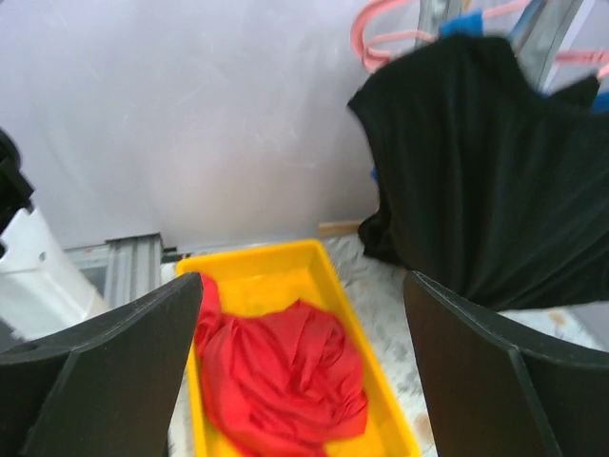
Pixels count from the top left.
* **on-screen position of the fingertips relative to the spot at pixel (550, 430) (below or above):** Above.
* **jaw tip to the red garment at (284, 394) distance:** 35.9 centimeters.
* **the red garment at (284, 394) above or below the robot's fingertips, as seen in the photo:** Below.
